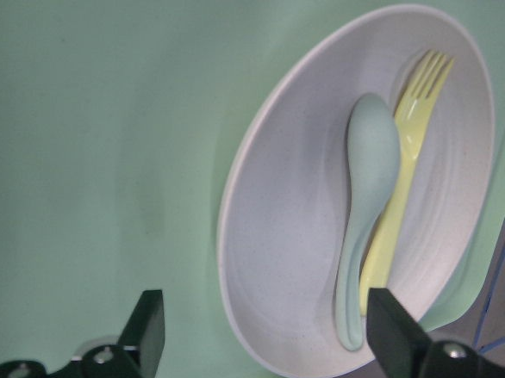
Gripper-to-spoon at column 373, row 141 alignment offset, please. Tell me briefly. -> That's 5.8cm to the right and 6.0cm up.
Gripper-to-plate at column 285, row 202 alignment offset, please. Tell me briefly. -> That's 1.3cm to the right and 2.9cm up.
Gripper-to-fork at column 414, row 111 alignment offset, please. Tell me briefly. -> That's 8.7cm to the right and 7.6cm up.
